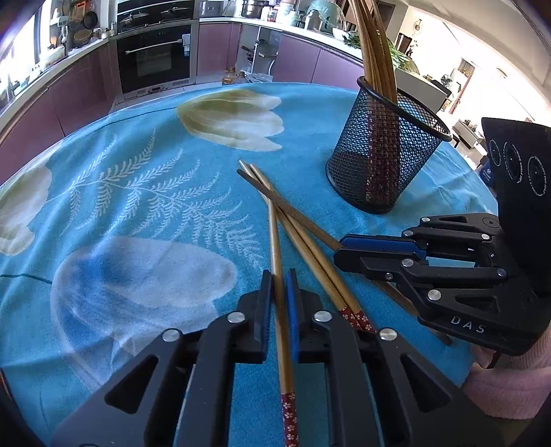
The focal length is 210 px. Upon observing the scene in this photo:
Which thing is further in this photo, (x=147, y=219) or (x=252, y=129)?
(x=252, y=129)

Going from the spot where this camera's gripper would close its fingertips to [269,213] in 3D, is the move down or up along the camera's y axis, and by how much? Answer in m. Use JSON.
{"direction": "up", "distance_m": 0.041}

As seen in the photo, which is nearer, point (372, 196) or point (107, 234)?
point (107, 234)

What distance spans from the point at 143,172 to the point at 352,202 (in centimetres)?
18.4

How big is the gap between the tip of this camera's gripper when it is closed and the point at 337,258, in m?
0.041

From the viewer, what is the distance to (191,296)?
112 mm

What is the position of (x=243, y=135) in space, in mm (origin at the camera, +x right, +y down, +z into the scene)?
(-35, -89, 203)

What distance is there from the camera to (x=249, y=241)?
0.140 meters

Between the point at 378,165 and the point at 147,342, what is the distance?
199mm

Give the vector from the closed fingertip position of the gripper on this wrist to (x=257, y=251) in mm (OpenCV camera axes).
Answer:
(-13, -15, 7)

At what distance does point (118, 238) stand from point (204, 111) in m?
0.163

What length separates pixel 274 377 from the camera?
0.312 ft

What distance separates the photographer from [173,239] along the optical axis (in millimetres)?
129

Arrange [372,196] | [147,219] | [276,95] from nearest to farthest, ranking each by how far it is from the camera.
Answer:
[147,219], [372,196], [276,95]

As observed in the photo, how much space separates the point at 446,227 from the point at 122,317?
0.225m

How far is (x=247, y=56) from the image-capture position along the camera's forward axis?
1.432 meters

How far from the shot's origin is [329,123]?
0.824 feet

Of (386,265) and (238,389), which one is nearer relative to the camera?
(238,389)

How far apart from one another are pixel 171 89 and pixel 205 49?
1.806 ft

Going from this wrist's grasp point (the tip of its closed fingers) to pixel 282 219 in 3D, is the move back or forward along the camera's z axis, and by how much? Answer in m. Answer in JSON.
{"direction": "forward", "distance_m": 0.022}

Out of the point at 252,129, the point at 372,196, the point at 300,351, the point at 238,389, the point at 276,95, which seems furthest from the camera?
the point at 276,95

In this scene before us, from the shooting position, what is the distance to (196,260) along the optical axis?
0.411ft

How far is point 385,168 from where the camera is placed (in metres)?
0.147

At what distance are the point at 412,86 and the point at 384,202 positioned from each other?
79.9 centimetres

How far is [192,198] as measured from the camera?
0.150m

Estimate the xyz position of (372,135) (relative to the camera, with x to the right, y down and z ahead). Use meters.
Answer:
(0.071, -0.064, 0.137)

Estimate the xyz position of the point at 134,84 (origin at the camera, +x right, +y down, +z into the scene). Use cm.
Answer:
(-142.1, -137.5, 140.4)
